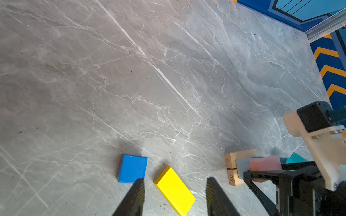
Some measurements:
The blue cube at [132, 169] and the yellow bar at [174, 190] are 0.073 metres apart.
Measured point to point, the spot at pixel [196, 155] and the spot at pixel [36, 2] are 0.320 metres apart.
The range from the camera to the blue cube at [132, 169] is 0.188 metres.
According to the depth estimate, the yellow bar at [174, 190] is 0.218 metres from the camera.
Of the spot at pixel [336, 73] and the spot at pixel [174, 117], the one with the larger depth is the spot at pixel [336, 73].
